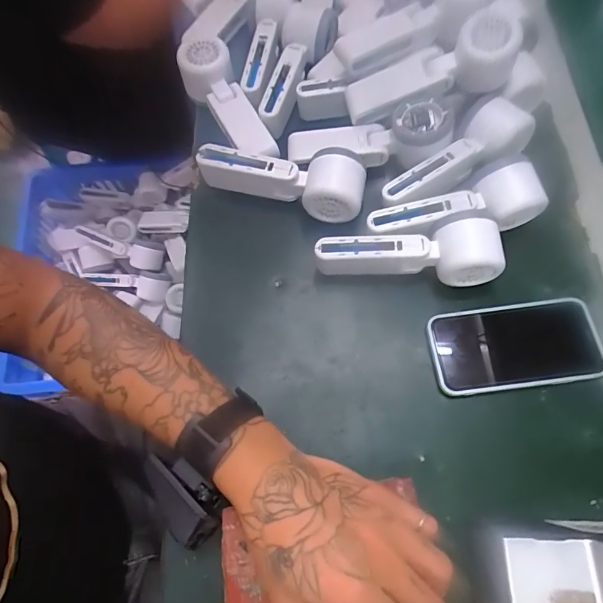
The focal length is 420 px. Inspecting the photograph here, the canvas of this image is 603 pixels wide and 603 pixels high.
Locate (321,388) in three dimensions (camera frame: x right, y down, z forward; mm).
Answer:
(18, 77, 378)

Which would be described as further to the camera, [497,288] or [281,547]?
[497,288]

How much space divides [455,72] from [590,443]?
349 mm

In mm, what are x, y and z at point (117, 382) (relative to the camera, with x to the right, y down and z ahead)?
(-135, 59, 311)

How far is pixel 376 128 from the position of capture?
42.2 cm

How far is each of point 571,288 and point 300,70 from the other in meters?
0.34

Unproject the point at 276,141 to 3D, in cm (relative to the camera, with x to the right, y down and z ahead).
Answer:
(-2.7, -17.3, 45.6)

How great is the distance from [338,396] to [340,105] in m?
0.29

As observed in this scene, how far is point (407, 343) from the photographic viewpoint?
1.255ft

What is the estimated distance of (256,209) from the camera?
0.43 m

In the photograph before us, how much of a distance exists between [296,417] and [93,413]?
303 mm

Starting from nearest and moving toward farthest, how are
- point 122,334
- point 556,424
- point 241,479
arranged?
point 241,479 → point 122,334 → point 556,424

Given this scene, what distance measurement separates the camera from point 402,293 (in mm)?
397

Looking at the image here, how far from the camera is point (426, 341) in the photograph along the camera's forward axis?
382 mm

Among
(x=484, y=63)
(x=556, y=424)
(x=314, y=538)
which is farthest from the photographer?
(x=484, y=63)

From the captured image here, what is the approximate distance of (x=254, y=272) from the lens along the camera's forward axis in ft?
1.36

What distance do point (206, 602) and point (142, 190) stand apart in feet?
2.31

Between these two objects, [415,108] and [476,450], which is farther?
[415,108]

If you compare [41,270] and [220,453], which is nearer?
[220,453]

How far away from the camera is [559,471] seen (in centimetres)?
34.7

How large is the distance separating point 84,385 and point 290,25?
386 millimetres

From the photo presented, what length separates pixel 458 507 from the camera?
0.34m

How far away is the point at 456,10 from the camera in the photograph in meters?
0.41
